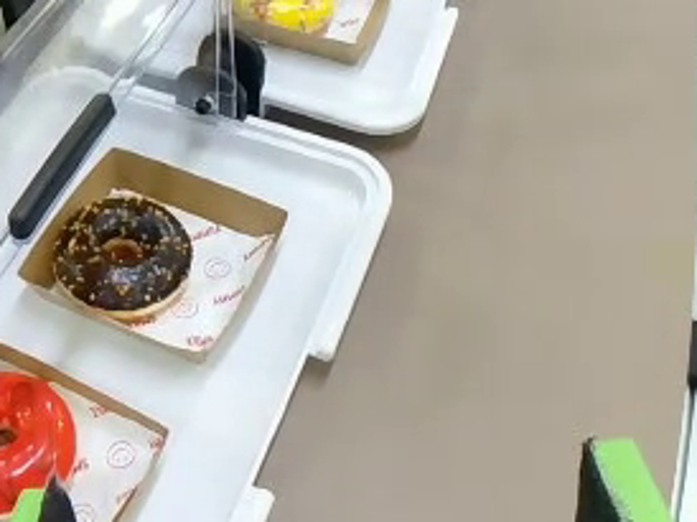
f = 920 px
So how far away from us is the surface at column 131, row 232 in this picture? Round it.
roughly 61 cm
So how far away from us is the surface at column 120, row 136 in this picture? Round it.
roughly 68 cm
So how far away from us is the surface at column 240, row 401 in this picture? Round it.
roughly 57 cm
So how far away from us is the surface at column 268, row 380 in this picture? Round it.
roughly 58 cm
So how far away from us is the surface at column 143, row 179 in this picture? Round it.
roughly 65 cm
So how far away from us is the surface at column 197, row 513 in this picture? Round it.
roughly 52 cm
